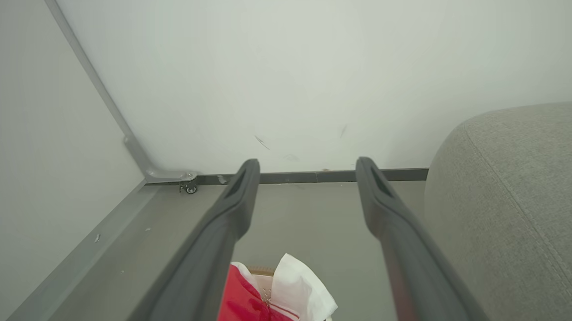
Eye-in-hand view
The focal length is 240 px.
The depth of the spot at (223, 29) is 61.8 centimeters.
In this photo, of the spot at (113, 146) and the spot at (231, 299), the more distant one is the spot at (113, 146).
Along the camera's viewing axis, the spot at (117, 74) is 77.3 centimeters out.
Checking the spot at (224, 27) against the spot at (528, 218), the one with less depth is the spot at (528, 218).
The z-distance from the camera to the spot at (493, 33) is 48.7 centimeters.
As the crow flies, the spot at (231, 299) to the spot at (528, 218) is 41.2 centimeters.
The Euclidean distance from the spot at (113, 146) to the spot at (493, 33) measures 111.7 centimeters.
